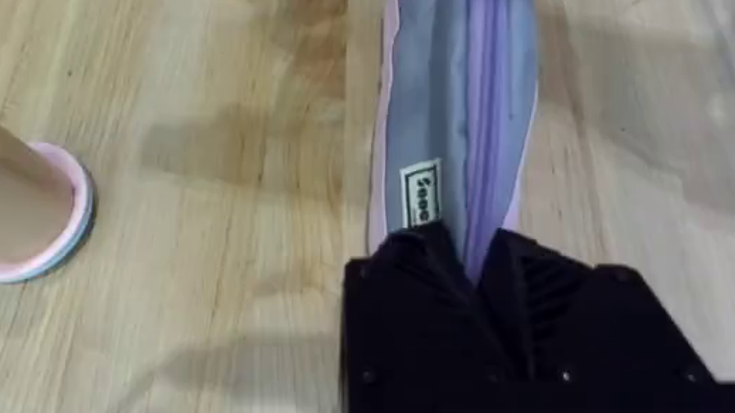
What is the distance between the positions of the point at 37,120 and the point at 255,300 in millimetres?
182

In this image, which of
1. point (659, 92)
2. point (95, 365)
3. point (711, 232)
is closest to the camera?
point (95, 365)

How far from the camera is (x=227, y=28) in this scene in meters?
0.33

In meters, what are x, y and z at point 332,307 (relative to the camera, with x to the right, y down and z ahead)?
(-0.018, 0.051, 0.261)

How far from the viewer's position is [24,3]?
0.34 metres

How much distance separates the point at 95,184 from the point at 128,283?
65mm

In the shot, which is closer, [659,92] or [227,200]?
[227,200]

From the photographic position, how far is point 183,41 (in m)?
0.33

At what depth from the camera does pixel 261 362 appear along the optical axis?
0.824 feet

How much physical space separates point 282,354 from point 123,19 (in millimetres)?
247

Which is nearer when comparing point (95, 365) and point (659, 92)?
point (95, 365)

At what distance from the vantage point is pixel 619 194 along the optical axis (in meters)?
0.28

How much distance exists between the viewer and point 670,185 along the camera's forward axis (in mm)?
286

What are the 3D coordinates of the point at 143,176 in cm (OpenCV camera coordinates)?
(-12.9, -1.8, 29.0)

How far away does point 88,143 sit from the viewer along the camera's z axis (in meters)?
0.30

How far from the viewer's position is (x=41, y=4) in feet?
1.12

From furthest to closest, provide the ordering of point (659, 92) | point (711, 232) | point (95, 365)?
point (659, 92) > point (711, 232) > point (95, 365)

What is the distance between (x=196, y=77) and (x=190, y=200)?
8.4 centimetres

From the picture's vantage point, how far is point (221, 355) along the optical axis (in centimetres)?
25.2

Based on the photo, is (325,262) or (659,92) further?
(659,92)

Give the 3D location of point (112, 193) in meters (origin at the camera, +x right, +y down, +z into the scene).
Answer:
(-0.146, -0.008, 0.286)

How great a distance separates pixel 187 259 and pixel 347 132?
0.12 meters

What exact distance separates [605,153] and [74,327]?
299mm
